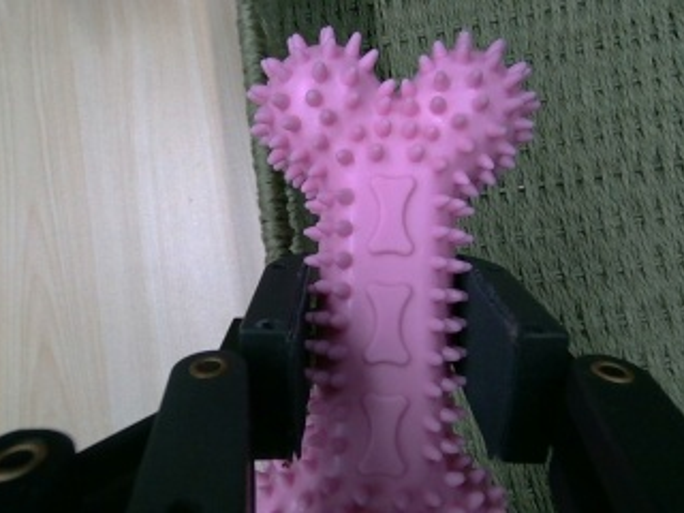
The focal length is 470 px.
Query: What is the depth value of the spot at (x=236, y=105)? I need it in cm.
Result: about 28.3 cm
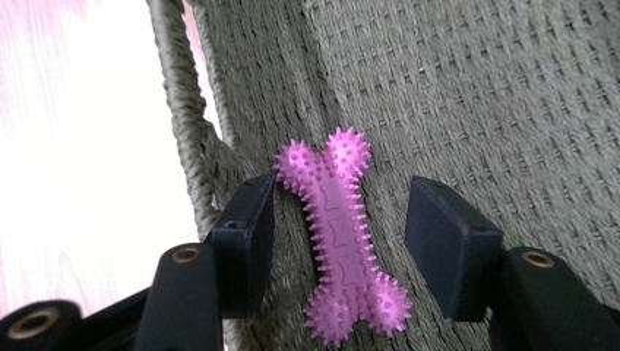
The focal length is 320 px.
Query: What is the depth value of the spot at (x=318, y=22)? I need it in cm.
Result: about 22.8 cm
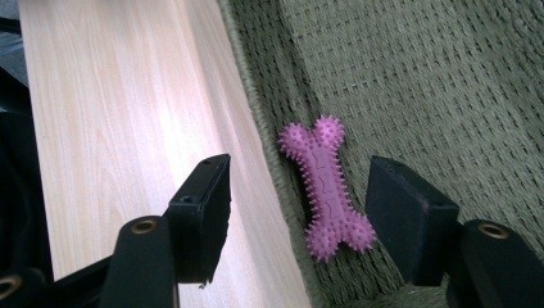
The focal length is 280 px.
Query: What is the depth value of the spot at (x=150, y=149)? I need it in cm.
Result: about 28.7 cm
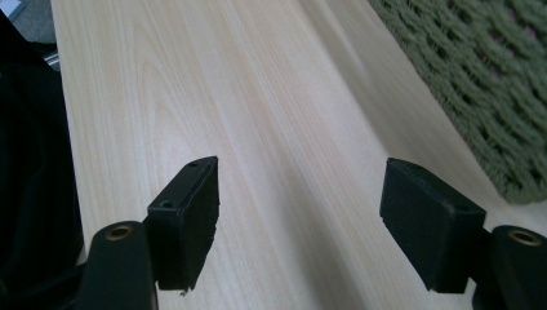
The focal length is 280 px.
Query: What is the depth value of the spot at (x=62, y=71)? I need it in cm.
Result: about 22.2 cm
